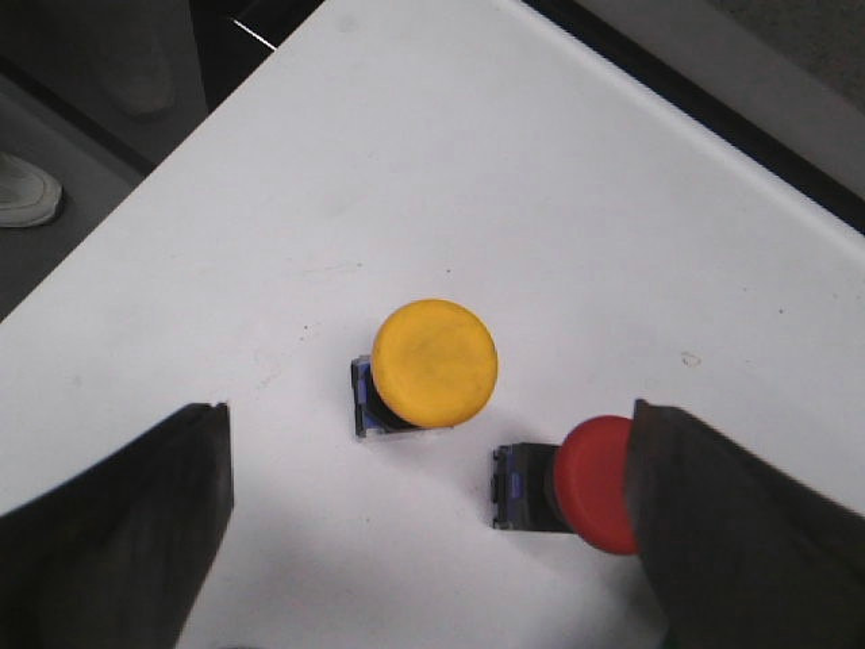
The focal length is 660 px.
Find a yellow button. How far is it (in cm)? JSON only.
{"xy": [434, 350], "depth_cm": 19.7}
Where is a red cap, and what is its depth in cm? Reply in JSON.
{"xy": [592, 453], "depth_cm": 19.9}
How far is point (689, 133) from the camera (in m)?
0.346
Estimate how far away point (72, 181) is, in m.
1.017
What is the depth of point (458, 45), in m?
0.333
